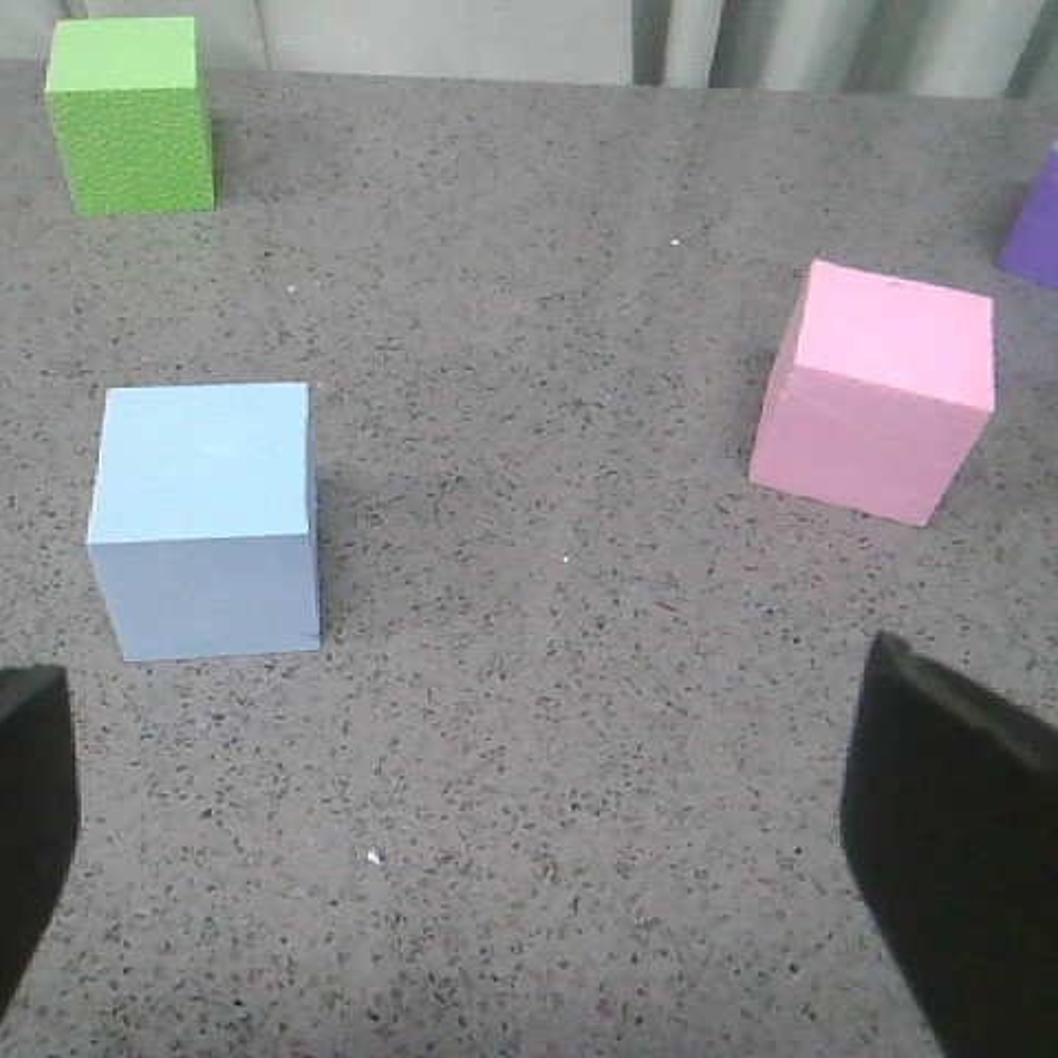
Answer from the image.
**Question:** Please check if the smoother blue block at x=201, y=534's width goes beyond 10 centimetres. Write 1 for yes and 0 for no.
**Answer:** 0

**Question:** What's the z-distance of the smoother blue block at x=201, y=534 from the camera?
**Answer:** About 29.5 centimetres

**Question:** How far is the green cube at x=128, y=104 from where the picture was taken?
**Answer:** About 45.1 centimetres

